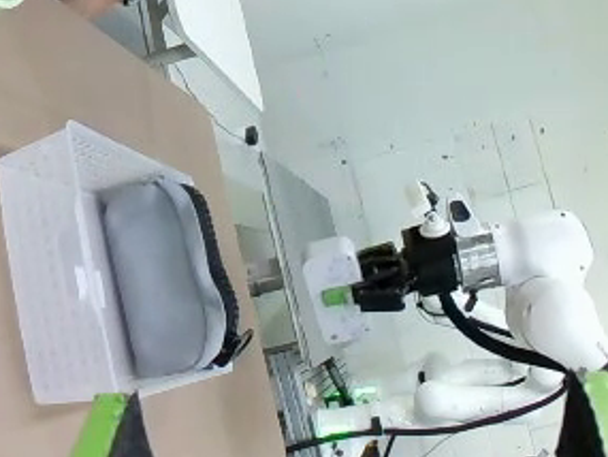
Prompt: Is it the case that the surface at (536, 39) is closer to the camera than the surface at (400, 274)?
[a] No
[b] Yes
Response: [a]

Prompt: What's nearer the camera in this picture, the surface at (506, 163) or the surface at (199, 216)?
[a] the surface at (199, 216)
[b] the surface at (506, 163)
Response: [a]

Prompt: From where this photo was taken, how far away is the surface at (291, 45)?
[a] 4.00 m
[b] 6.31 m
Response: [a]

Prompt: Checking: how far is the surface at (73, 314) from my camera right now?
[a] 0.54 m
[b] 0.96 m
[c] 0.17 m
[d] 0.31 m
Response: [a]

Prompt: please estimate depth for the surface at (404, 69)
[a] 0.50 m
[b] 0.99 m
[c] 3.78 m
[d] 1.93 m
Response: [c]

